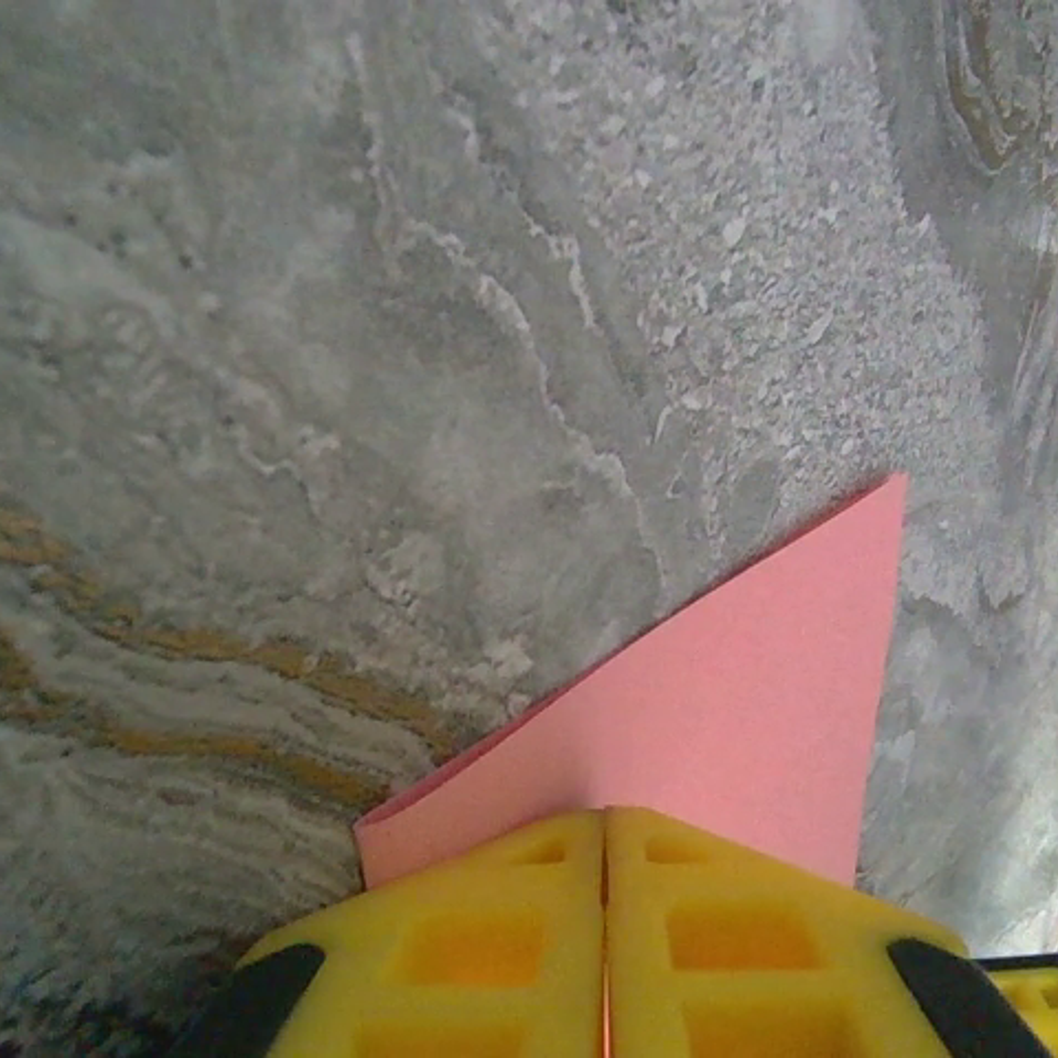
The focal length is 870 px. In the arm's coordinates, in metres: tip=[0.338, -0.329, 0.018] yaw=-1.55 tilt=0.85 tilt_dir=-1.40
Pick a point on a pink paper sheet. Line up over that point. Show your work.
Pink paper sheet: pixel (730, 721)
Where the gripper would land: (578, 843)
Gap right in the picture ~ 0.028 m
Gap up in the picture ~ 0.002 m
Picture right, in the arm's axes = (cos(yaw), sin(yaw)) = (cos(-1.55), sin(-1.55)) = (0.021, -1.000)
Picture up, in the arm's axes = (-sin(yaw), cos(yaw)) = (1.000, 0.021)
Move = gap right * picture right + gap up * picture up = 0.028 * (0.021, -1.000) + 0.002 * (1.000, 0.021) = (0.003, -0.028) m
Goal = tip + move = (0.338, -0.329) + (0.003, -0.028) = (0.341, -0.357) m
Distance to move = sqrt(0.003**2 + (-0.028)**2) = 0.028 m
Lined up before the move (within 0.02 m)? 0.028 >= 0.02, so no
